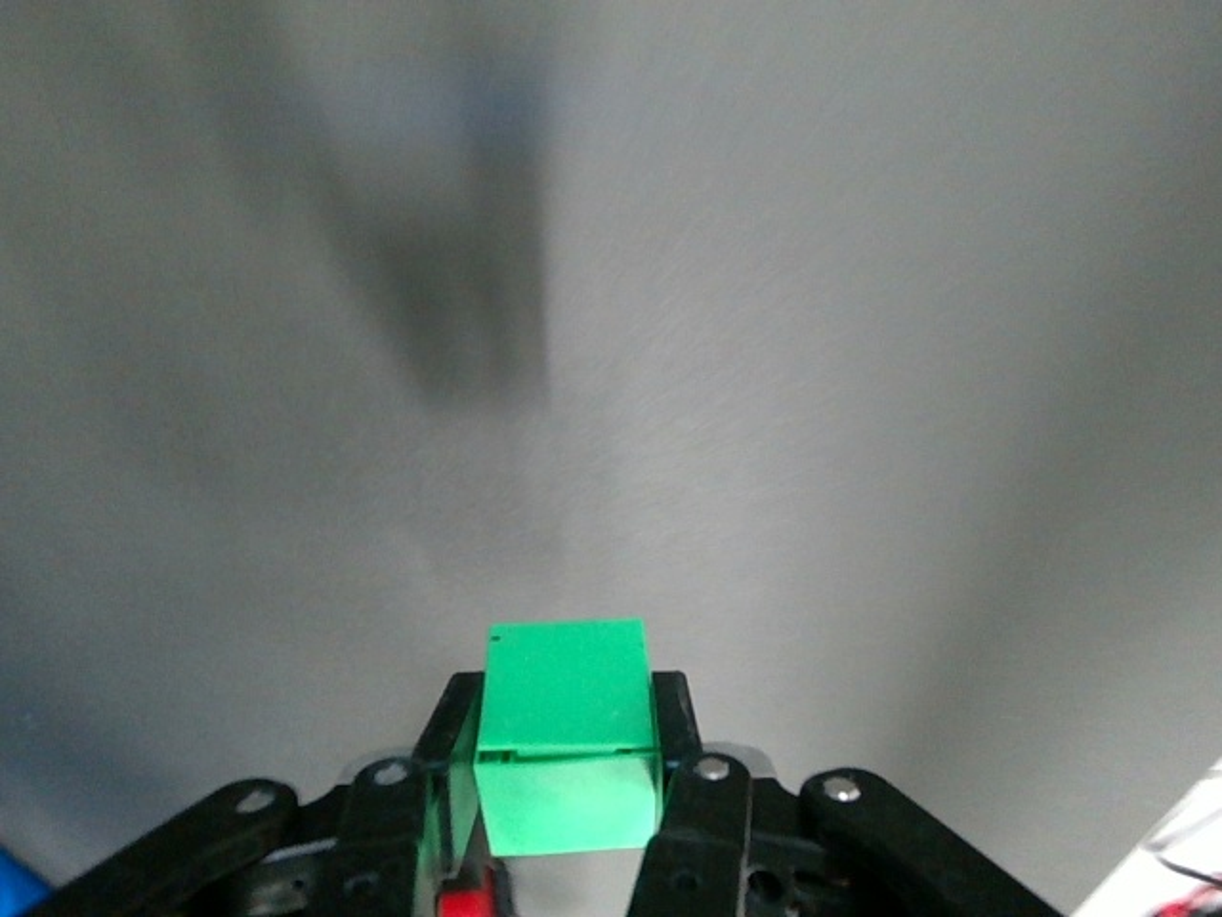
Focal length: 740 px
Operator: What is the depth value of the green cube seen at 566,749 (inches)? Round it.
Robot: 5 in
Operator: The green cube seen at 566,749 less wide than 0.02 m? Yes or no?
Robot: no
